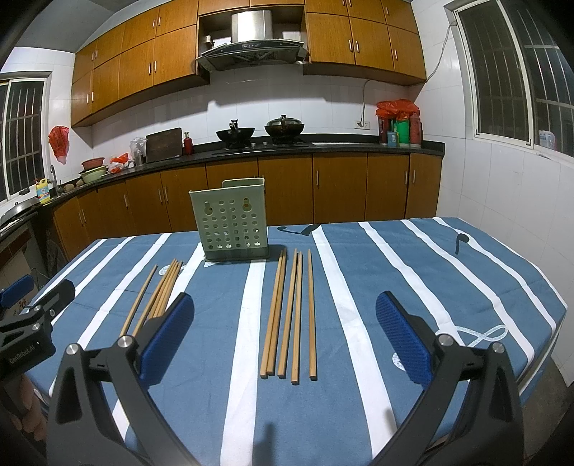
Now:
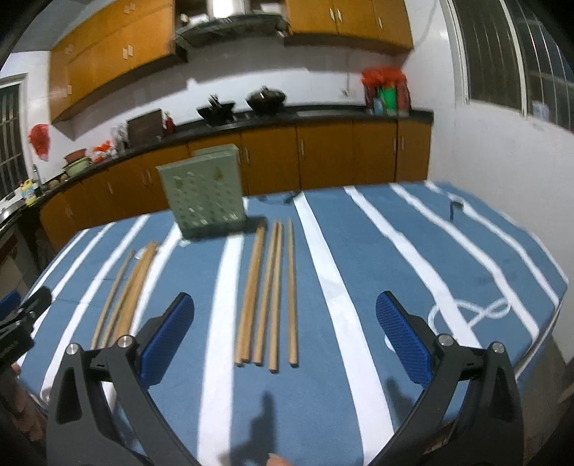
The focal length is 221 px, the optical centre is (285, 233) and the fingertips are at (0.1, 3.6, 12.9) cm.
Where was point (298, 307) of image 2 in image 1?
[316, 328]
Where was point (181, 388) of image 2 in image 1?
[209, 396]
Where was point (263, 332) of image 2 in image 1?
[285, 349]
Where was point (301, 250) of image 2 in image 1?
[319, 278]
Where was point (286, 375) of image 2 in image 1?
[305, 386]
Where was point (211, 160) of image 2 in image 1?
[240, 190]
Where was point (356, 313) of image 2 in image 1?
[368, 336]
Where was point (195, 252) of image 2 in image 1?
[219, 274]
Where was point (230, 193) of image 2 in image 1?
[256, 222]
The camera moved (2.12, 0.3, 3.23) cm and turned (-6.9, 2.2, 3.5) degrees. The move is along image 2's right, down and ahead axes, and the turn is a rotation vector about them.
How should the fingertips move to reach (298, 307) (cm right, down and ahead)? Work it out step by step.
Match in image 1: (316, 328)
Lens distortion: too large to triangulate
Estimated depth ≈ 23.5 cm
Right of the camera ≈ 1.4 cm
Down from the camera ≈ 8.1 cm
Offset = (right, down, depth) - fingertips = (1.4, 8.1, 23.5) - (0.1, 3.6, 12.9) = (1.3, 4.5, 10.6) cm
Is that point where the fingertips would close? no
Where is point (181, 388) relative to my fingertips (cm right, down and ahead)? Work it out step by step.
Match in image 1: (209, 396)
Lens distortion: too large to triangulate
Estimated depth ≈ 15.1 cm
Right of the camera ≈ -9.7 cm
Down from the camera ≈ 14.4 cm
Offset = (right, down, depth) - fingertips = (-9.7, 14.4, 15.1) - (0.1, 3.6, 12.9) = (-9.8, 10.8, 2.2) cm
Is that point where the fingertips would close? no
